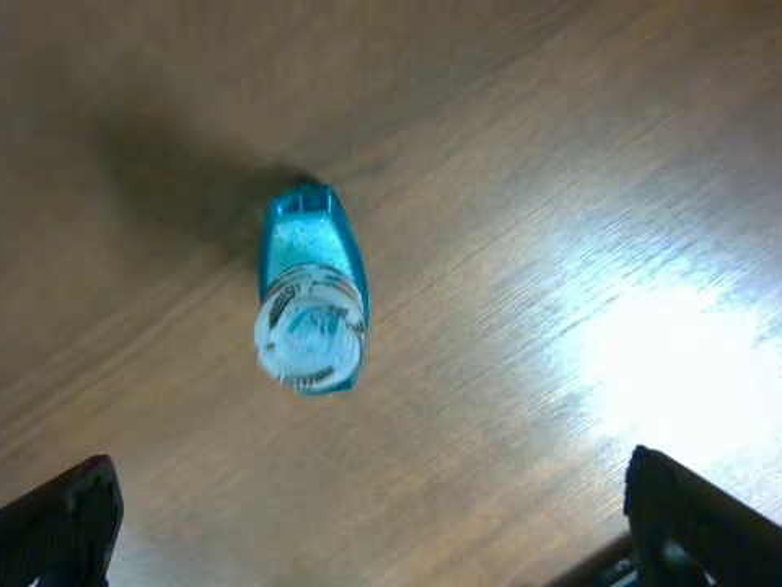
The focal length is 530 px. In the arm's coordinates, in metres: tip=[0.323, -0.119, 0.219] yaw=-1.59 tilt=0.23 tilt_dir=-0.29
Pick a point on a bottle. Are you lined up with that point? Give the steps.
Bottle: pixel (313, 317)
Going straight down, the gripper lands at: (341, 375)
Offset right in the picture ≈ -0.008 m
Offset up in the picture ≈ 0.017 m
Picture right, in the arm's axes = (cos(yaw), sin(yaw)) = (cos(-1.59), sin(-1.59)) = (-0.019, -1.000)
Picture up, in the arm's axes = (-sin(yaw), cos(yaw)) = (1.000, -0.019)
Move = offset right * picture right + offset up * picture up = -0.008 * (-0.019, -1.000) + 0.017 * (1.000, -0.019) = (0.017, 0.008) m
New position = tip + move = (0.323, -0.119) + (0.017, 0.008) = (0.340, -0.111) m
Length of the move = sqrt(0.017^2 + 0.008^2) = 0.019 m
Lined up (within 0.02 m)? 0.019 < 0.02, so yes
